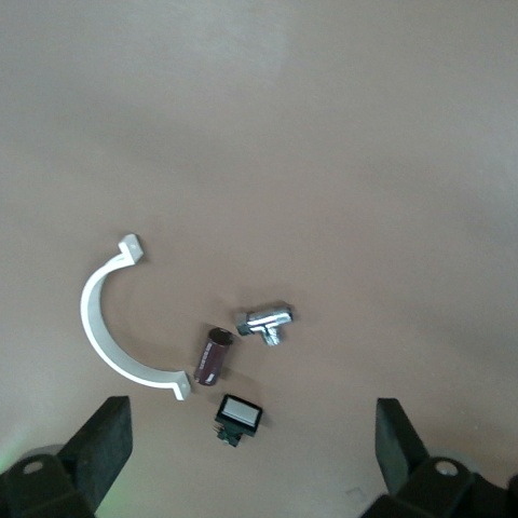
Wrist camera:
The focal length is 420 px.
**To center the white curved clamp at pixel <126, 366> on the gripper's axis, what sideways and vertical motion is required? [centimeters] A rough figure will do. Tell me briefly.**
Go 17 cm left and 9 cm down.

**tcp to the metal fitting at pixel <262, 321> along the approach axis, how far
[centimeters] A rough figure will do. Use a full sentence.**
To be level with the metal fitting at pixel <262, 321>, the gripper must still advance 27 cm.

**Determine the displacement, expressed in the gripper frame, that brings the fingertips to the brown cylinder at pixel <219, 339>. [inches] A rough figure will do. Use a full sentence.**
It's 2 in left, 2 in down and 11 in forward in the gripper's frame.

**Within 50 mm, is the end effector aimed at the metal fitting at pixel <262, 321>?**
Yes

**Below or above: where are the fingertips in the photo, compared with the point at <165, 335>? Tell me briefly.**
The fingertips appear below the point at <165, 335> in the photo.

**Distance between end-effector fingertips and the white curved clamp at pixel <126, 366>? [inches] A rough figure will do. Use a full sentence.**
The gap between the jaw tips and the white curved clamp at pixel <126, 366> is about 15 in.

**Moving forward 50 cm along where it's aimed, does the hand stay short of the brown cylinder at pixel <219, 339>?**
No

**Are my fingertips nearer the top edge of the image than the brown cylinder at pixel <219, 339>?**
No.

